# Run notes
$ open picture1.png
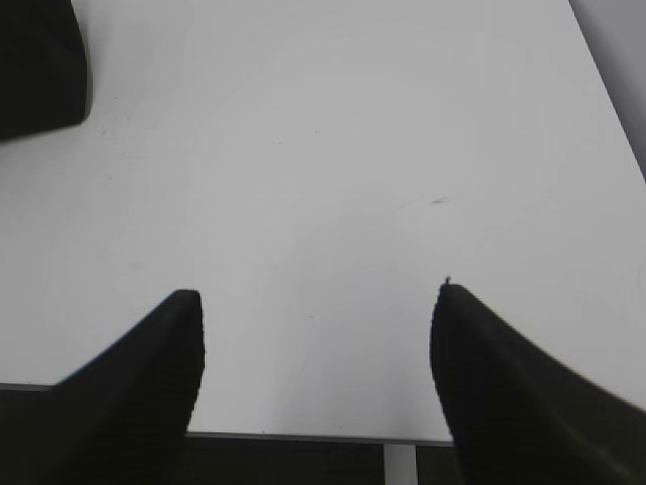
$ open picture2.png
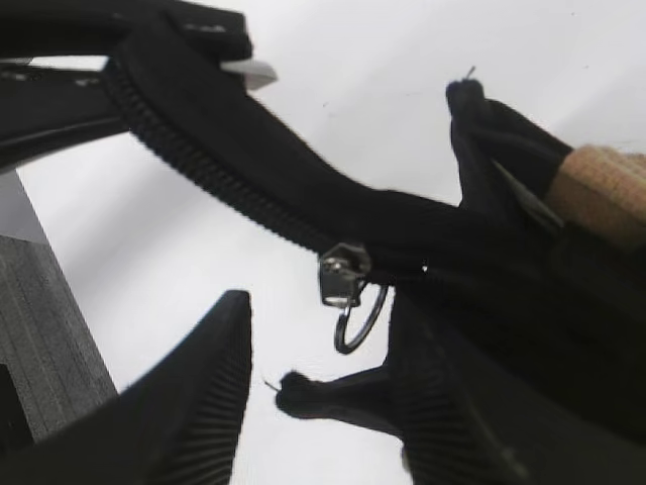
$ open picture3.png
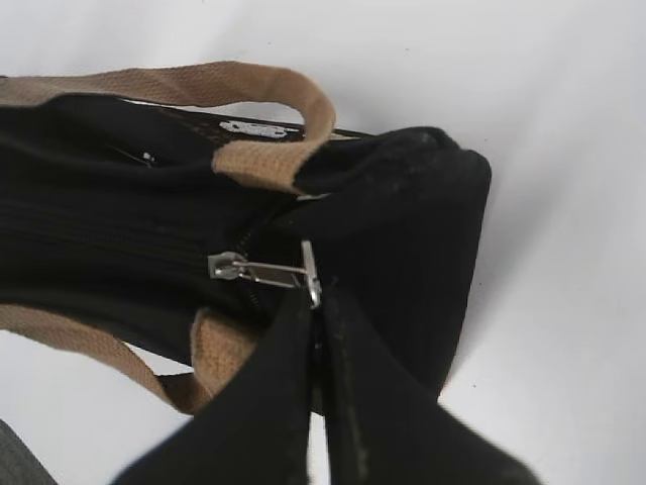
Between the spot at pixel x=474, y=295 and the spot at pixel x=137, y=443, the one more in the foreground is the spot at pixel x=474, y=295.
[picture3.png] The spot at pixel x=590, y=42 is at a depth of 28.6 cm.
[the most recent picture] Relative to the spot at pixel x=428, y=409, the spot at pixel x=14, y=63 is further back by 35.8 cm.
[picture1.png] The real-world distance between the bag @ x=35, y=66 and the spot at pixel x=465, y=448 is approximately 43.2 cm.
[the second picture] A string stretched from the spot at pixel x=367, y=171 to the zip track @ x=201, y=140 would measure 26.1 cm.
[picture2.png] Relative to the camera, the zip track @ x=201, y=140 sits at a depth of 9.2 cm.
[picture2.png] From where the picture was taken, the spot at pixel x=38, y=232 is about 82.1 cm away.
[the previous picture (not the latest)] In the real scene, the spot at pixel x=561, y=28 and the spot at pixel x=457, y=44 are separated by 6.4 cm, point to point.
